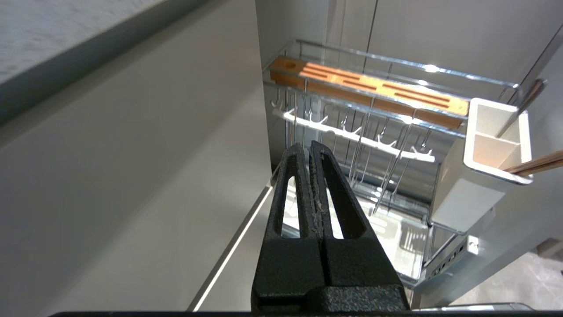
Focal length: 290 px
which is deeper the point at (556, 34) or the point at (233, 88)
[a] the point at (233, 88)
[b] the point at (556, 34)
[b]
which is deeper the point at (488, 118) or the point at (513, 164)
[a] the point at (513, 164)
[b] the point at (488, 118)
[b]
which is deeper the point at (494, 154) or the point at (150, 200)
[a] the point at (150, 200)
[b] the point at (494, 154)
[b]
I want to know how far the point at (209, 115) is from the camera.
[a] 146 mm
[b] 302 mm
[b]
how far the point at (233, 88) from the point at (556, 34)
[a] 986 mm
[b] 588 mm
[b]
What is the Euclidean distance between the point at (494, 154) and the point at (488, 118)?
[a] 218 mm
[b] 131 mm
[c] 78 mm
[c]
